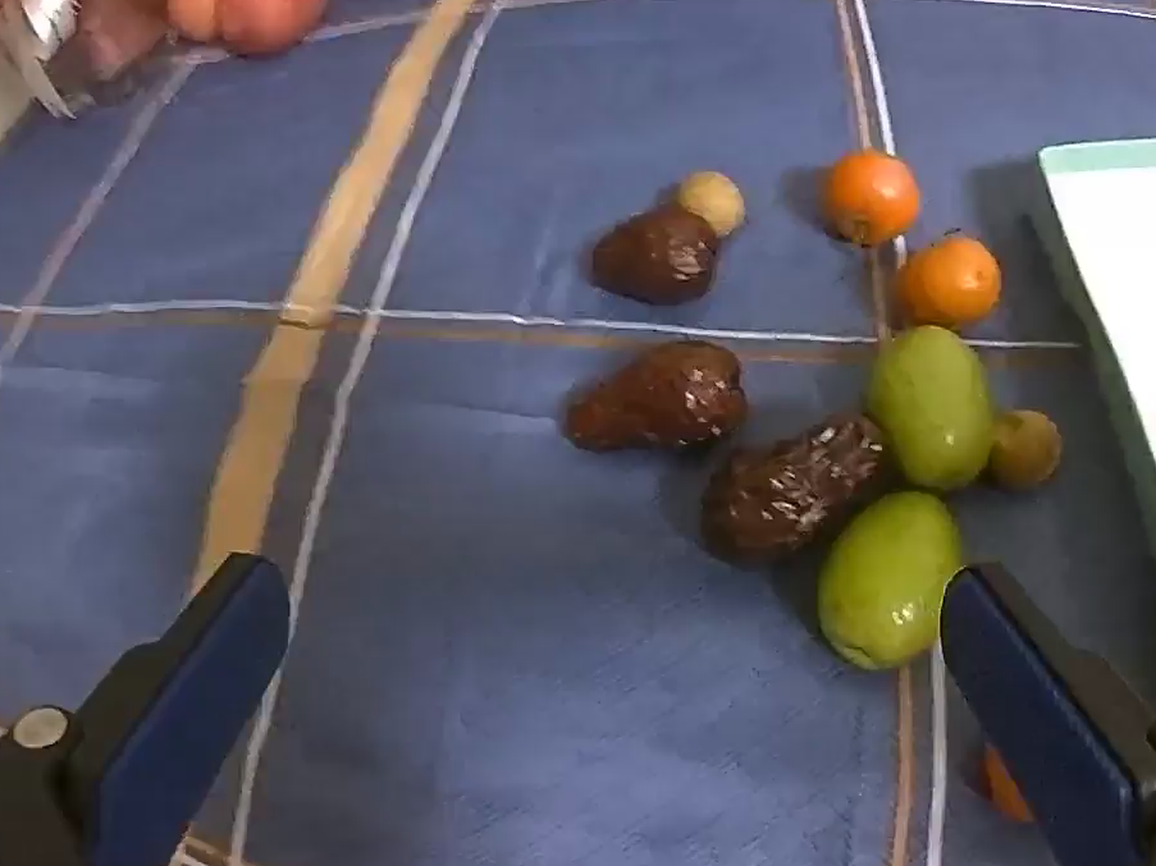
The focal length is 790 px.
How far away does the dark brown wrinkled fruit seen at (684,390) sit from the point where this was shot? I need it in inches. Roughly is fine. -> 10 inches
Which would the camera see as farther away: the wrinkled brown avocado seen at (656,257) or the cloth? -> The wrinkled brown avocado
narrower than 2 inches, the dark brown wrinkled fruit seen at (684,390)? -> Yep
